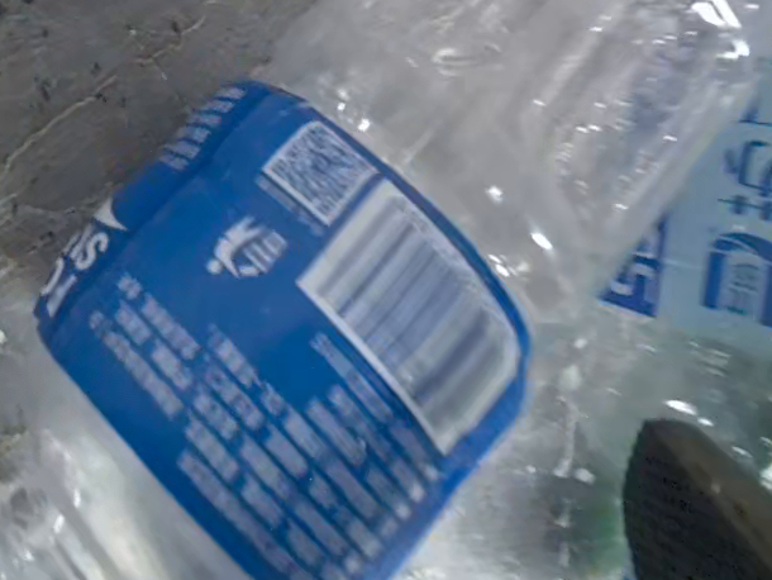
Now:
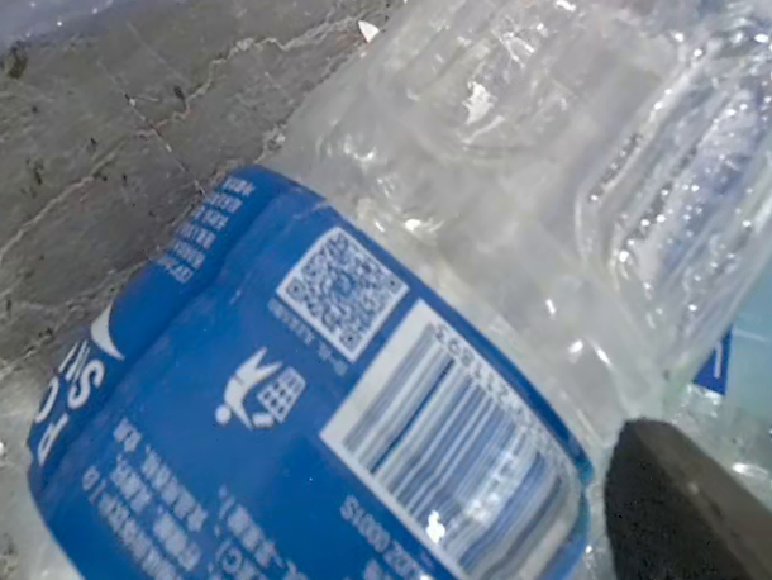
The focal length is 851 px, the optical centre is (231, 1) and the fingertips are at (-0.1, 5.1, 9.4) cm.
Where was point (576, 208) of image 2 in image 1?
[522, 116]
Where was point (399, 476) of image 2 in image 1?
[363, 319]
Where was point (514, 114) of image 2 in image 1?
[474, 36]
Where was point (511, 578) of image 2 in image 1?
[457, 417]
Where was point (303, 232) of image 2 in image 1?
[286, 124]
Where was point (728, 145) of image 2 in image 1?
[656, 69]
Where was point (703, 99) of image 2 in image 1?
[636, 29]
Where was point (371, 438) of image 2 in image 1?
[340, 287]
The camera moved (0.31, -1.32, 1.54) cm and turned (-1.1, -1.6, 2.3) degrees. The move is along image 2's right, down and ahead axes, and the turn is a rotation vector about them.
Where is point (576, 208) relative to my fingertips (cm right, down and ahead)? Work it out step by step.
Match in image 1: (522, 116)
Lens distortion: small
Without the rotation = (522, 116) rotated by (1.1, 1.6, -2.3) degrees = (552, 88)
Parallax in y = 88 − 208 = -120 px
Pixels from centre = 88 − 1 = 87 px
Depth = (focal length × move down − pixels from centre × move ahead) ÷ parallax = (851 × (-1.32) − 87 × 1.54) ÷ (-120) = (-1123.32 − 133.98) ÷ (-120) = -1257.3 ÷ (-120) = 10.5 cm
Right of the camera = (x − centre x) × depth ÷ focal length = (576 − 231) × 10.5 ÷ 851 = 4.3 cm
Down from the camera = (y − centre y) × depth ÷ focal length = (208 − 1) × 10.5 ÷ 851 = 2.6 cm
Offset = (right, down, depth) − fingertips = (4.3, 2.6, 10.5) − (-0.1, 5.1, 9.4) = (4.4, -2.5, 1.1) cm
Between the fingers? no
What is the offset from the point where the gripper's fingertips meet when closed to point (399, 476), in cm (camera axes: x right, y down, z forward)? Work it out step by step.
Match in image 1: (363, 319)
Lens distortion: small
Without the rotation = (363, 319) rotated by (1.1, 1.6, -2.3) degrees = (399, 296)
Parallax in y = 296 − 476 = -180 px
Pixels from centre = 296 − 1 = 295 px
Depth = (focal length × move down − pixels from centre × move ahead) ÷ parallax = (851 × (-1.32) − 295 × 1.54) ÷ (-180) = (-1123.32 − 454.3) ÷ (-180) = -1577.62 ÷ (-180) = 8.8 cm
Right of the camera ≈ 1.7 cm
Down from the camera ≈ 4.6 cm
Offset = (right, down, depth) − fingertips = (1.7, 4.6, 8.8) − (-0.1, 5.1, 9.4) = (1.8, -0.5, -0.6) cm
Between the fingers? yes
